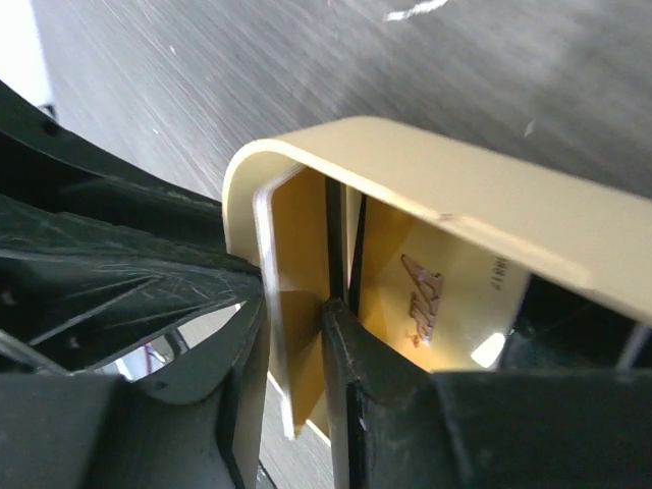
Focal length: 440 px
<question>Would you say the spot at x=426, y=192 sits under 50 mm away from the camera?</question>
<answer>No</answer>
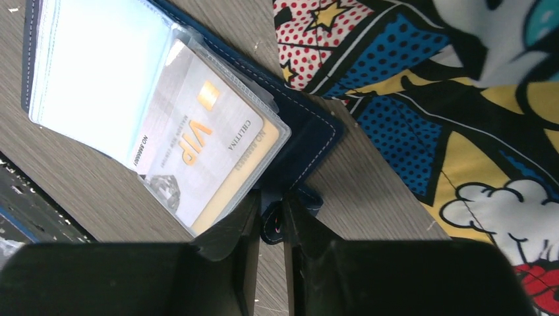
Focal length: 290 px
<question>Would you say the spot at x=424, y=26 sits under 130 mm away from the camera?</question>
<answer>Yes</answer>
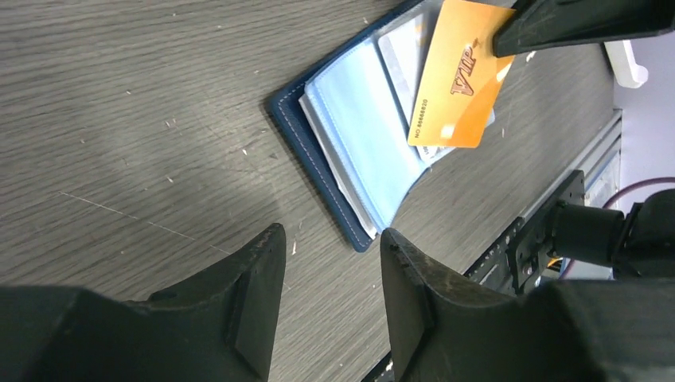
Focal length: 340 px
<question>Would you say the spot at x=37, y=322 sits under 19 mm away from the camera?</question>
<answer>No</answer>
